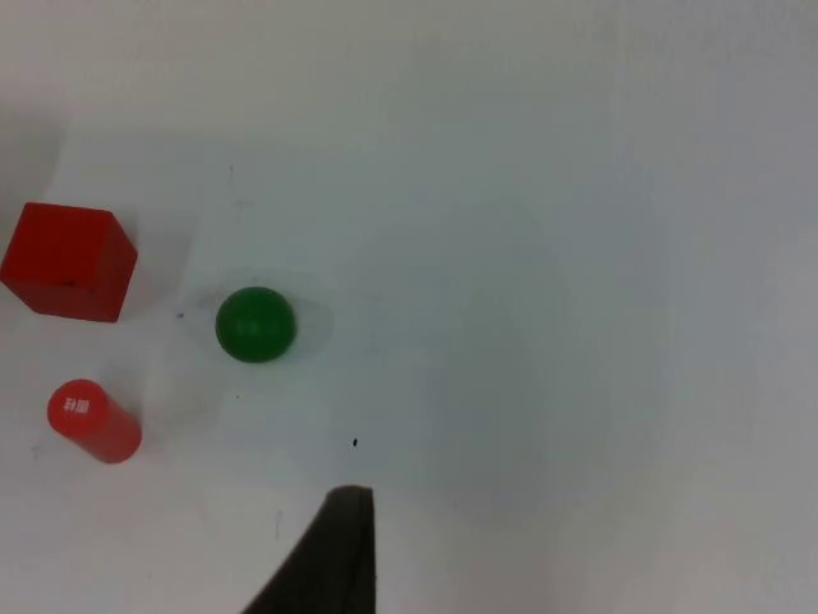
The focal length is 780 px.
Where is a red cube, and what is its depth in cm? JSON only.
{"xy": [69, 261], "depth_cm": 41.8}
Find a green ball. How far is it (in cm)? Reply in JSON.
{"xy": [253, 319], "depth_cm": 41.8}
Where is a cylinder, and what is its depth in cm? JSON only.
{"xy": [83, 415], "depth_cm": 37.4}
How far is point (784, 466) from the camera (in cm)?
42.9
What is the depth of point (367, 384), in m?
0.445
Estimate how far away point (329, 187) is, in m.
0.499
